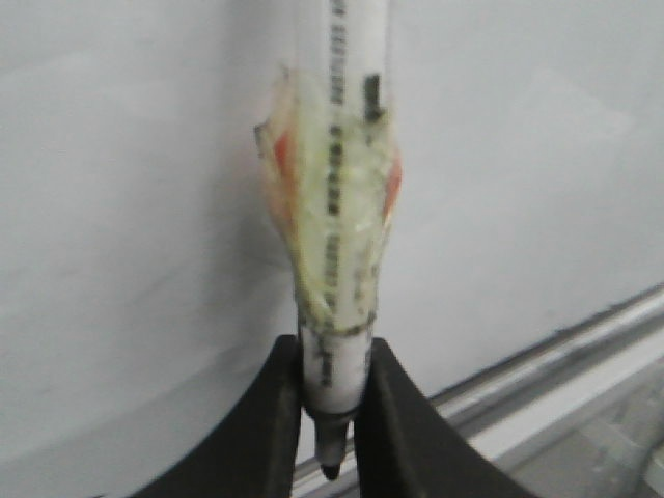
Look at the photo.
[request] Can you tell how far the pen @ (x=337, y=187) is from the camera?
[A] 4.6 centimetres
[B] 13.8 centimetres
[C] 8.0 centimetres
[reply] C
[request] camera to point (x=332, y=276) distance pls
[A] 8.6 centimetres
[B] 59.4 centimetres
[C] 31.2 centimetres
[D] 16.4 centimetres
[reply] A
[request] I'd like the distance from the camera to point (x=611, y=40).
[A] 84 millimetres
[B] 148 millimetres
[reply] B
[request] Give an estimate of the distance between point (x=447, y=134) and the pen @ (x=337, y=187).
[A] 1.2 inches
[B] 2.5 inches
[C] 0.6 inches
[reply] B
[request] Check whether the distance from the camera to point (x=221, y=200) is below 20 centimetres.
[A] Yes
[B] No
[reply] A
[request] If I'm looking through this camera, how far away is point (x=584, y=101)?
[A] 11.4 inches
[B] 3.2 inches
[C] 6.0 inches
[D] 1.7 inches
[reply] C
